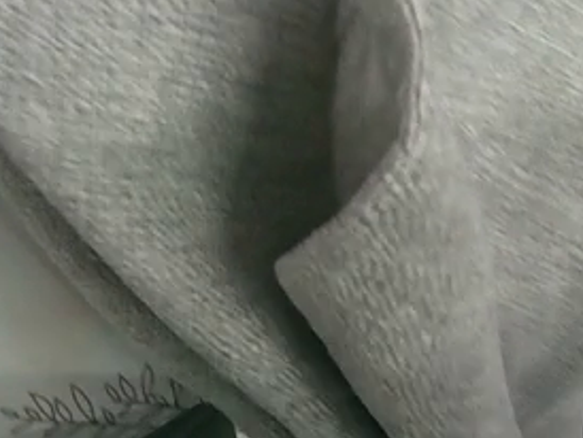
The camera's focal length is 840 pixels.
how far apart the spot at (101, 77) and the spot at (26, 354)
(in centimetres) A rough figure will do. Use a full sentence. As the crow flies, the spot at (101, 77) to the spot at (26, 354) is 5 cm.
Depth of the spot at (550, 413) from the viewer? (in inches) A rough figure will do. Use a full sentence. The spot at (550, 413) is at a depth of 7 in.
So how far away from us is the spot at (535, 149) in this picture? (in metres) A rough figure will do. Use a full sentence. The spot at (535, 149) appears at a camera distance of 0.16 m.
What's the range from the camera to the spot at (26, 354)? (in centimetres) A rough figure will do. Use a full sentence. The z-distance from the camera to the spot at (26, 354) is 13 cm.
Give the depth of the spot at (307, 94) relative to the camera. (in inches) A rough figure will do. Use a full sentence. In this image, the depth of the spot at (307, 94) is roughly 5 in.
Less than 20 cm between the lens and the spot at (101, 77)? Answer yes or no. Yes
